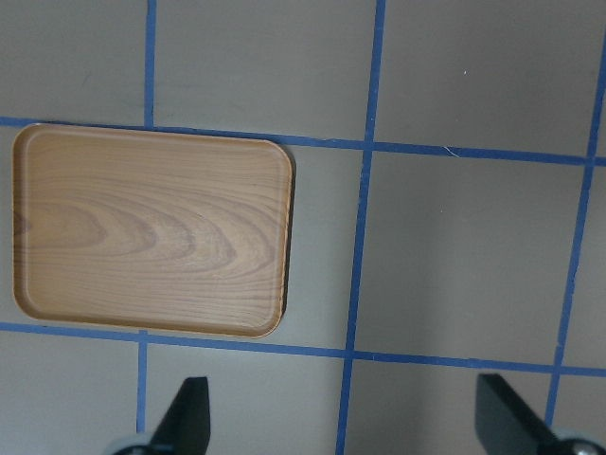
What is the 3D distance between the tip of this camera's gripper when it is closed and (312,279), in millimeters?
346

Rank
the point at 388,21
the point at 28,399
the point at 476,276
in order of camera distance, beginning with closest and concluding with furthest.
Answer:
the point at 388,21, the point at 476,276, the point at 28,399

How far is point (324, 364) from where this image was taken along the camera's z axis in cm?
51.9

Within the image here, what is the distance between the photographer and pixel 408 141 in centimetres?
48.4

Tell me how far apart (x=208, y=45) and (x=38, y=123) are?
209 millimetres

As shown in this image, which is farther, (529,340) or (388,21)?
(529,340)

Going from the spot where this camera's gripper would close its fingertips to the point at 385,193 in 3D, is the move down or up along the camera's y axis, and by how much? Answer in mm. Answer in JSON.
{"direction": "up", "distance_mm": 97}

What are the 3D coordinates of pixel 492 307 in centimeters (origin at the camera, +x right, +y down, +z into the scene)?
(21.6, 9.0, 50.6)

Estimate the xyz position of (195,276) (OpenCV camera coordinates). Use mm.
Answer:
(-127, 54, 508)

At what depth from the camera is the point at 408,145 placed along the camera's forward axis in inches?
19.06

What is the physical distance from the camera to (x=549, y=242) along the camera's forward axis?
1.622 feet

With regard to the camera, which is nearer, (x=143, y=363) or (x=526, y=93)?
(x=526, y=93)

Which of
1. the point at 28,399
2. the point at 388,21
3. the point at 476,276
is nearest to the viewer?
the point at 388,21

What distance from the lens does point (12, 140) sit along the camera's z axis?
0.493 metres

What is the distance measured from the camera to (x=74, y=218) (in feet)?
1.646

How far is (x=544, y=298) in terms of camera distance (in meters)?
0.503

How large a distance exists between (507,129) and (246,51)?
0.970 ft

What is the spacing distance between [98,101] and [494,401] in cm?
49.4

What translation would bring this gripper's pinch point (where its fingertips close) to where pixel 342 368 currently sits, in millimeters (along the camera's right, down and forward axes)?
(31, 107, 359)

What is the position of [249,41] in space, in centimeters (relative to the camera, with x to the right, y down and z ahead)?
(-6.0, -20.3, 47.4)

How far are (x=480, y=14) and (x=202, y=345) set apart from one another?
1.576 feet

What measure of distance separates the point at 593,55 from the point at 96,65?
53.8 centimetres

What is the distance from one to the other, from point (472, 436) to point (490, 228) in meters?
0.252

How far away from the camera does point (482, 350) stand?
0.513 m

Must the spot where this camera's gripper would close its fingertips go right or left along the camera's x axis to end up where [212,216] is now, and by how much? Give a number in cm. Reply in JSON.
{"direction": "left", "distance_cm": 11.8}

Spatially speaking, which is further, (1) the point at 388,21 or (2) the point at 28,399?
(2) the point at 28,399

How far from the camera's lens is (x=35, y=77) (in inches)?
19.05
